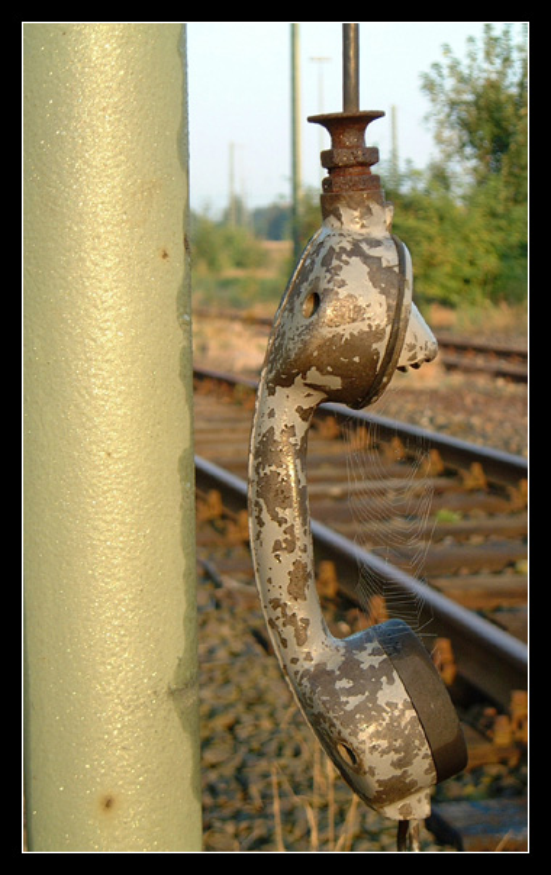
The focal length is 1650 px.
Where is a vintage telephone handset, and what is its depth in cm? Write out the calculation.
Position in the image: (296, 378)
Endpoints: (348, 25), (400, 848)
Apparent span = √((400 - 348)² + (848 - 25)²) = 825 px
Actual span ≈ 29.9 cm
Distance from the camera = focal length × actual span / apparent span = 1650 × 29.9 / 825 = 59.8 cm
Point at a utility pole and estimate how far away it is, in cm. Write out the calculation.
Position in the image: (110, 445)
Endpoints: (105, 22), (116, 851)
Apparent span = √((116 - 105)² + (851 - 22)²) = 829 px
Actual span ≈ 30.2 cm
Distance from the camera = focal length × actual span / apparent span = 1650 × 30.2 / 829 = 60.1 cm
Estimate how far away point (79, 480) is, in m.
0.597
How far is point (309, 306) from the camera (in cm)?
59.1
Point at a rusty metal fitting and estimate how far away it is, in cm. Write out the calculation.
Position in the image: (348, 152)
Endpoints: (345, 113), (353, 190)
Apparent span = √((353 - 345)² + (190 - 113)²) = 77 px
Actual span ≈ 2.8 cm
Distance from the camera = focal length × actual span / apparent span = 1650 × 2.8 / 77 = 60.0 cm
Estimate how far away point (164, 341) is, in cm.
60.5
